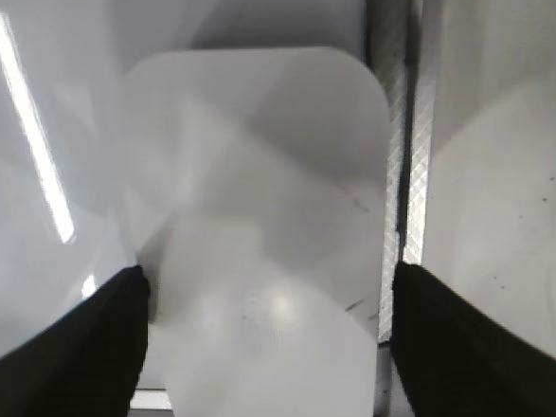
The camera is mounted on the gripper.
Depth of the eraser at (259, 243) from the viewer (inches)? Around 4.3 inches
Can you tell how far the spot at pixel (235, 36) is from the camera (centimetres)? Around 12.2 centimetres
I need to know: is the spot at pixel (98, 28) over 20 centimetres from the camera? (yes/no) No
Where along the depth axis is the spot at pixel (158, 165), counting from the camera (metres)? Around 0.105 metres
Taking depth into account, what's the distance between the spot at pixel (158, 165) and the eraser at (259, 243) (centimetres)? Around 2.9 centimetres
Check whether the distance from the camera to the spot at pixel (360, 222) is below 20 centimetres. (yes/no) Yes
